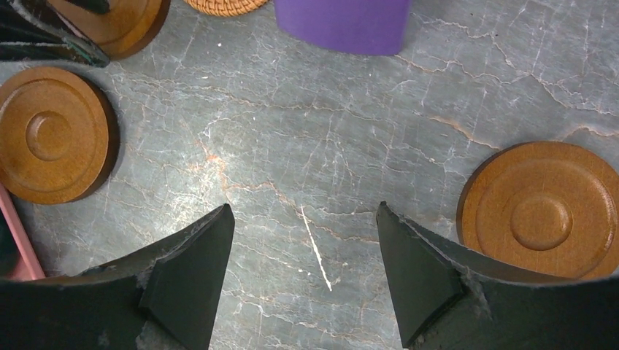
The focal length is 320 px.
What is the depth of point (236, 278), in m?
0.250
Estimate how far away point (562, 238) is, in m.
0.217
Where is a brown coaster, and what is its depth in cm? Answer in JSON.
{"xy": [58, 127], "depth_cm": 25.3}
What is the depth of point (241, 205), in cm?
24.6
